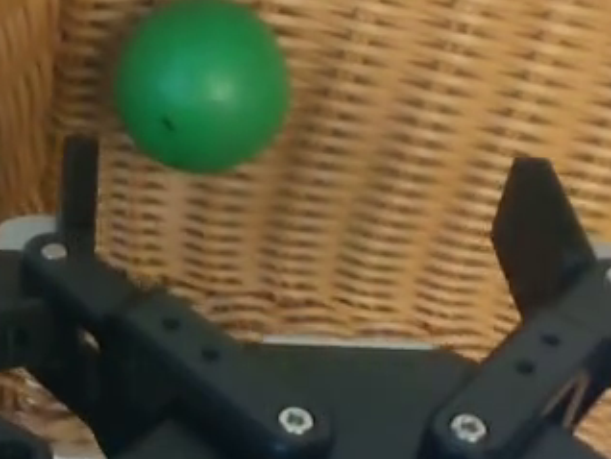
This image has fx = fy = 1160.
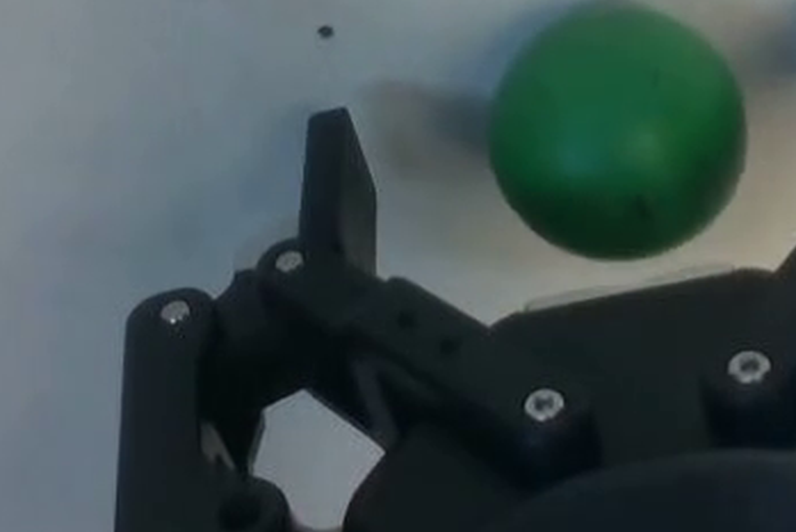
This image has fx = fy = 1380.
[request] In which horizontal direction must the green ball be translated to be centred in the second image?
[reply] left
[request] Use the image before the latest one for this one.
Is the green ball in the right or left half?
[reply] left
